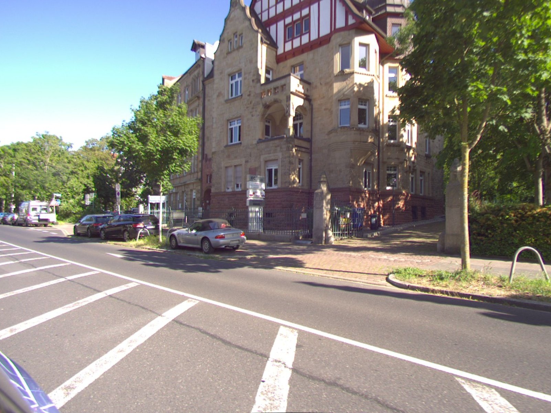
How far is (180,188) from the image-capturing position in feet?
121

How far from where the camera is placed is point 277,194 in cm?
2273

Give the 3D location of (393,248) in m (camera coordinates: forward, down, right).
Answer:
(14.58, 1.75, 5.09)

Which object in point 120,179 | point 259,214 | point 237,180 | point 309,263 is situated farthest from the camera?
point 120,179

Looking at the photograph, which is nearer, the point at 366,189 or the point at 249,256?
the point at 249,256

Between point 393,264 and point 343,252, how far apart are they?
11.2 ft

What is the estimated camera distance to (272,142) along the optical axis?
76.6 ft

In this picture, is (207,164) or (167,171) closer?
(167,171)

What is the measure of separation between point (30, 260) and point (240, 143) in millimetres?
15922

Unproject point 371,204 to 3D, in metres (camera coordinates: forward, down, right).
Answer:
(23.19, -0.14, 6.59)

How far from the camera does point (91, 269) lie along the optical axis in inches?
418

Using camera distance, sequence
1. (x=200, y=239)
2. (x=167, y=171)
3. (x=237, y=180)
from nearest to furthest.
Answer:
(x=200, y=239)
(x=167, y=171)
(x=237, y=180)

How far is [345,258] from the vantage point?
12.7 m

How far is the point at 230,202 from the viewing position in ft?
86.0

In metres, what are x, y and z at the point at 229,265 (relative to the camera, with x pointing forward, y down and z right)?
(11.91, 1.99, -1.57)

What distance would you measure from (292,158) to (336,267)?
12758 mm

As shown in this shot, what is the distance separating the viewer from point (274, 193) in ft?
75.2

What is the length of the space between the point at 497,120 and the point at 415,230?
52.9 feet

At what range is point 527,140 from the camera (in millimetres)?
14327

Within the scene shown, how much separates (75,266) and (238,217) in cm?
1480

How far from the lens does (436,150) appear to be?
108ft

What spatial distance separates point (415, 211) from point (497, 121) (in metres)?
20.0

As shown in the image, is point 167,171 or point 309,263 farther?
point 167,171
